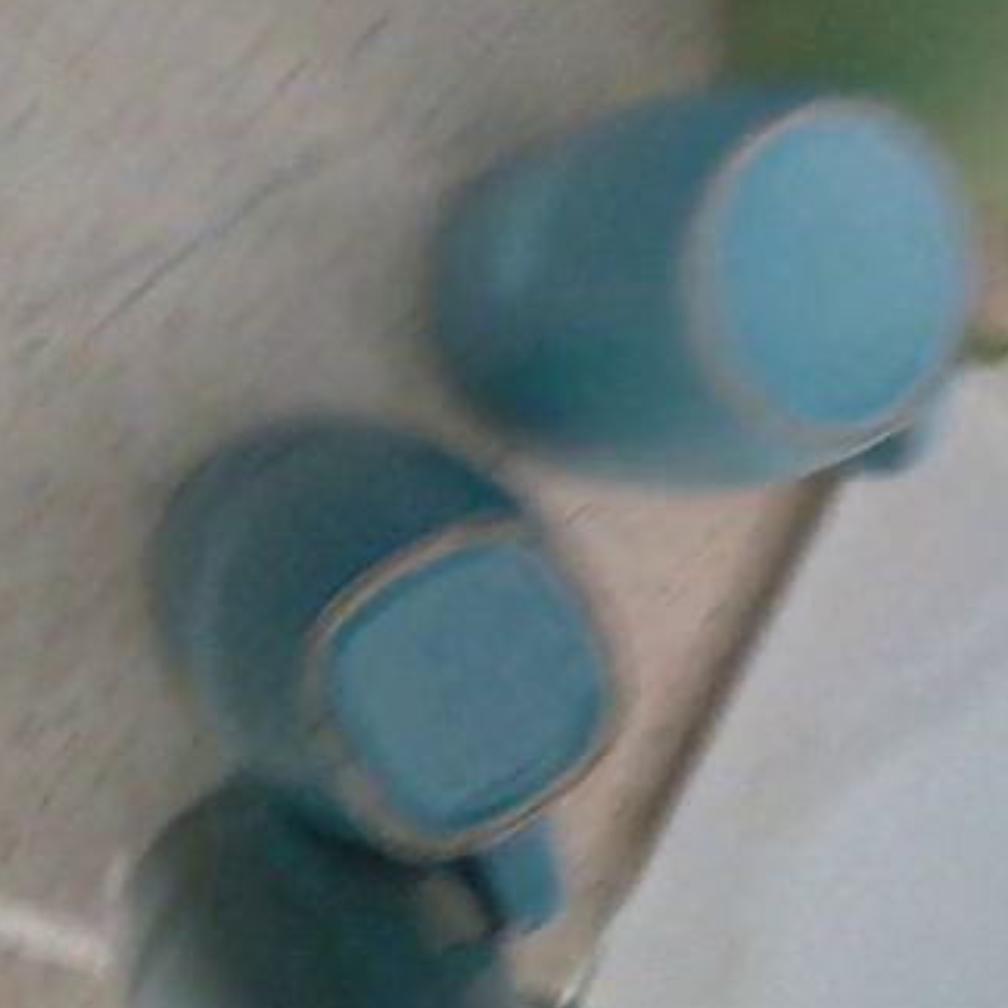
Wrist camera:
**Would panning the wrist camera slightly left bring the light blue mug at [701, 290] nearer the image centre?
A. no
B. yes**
A.

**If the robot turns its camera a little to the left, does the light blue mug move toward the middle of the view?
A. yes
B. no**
B.

